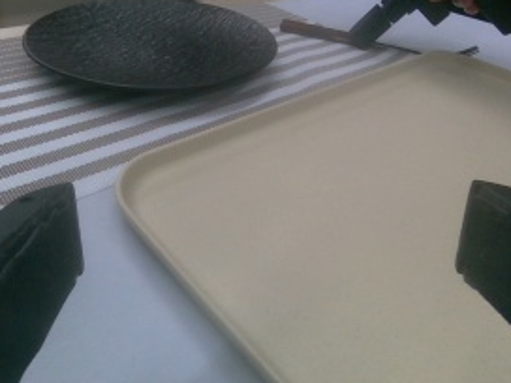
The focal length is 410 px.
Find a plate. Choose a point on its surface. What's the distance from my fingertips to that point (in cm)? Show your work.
Where the fingertips would meet: pixel (262, 200), depth ≈ 11.4 cm
Plate: pixel (151, 44), depth ≈ 37.0 cm
Ahead = object depth - fingertip depth = 37.0 - 11.4 = 25.6 cm
Right of the fingertips ≈ -7.9 cm
Down from the fingertips ≈ -12.5 cm
Straight-line distance = √(ahead² + right² + down²) = √(25.6² + (-7.9)² + (-12.5)²) = 29.6 cm
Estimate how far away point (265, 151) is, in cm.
25.8
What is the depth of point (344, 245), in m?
0.20
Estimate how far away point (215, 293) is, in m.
0.17
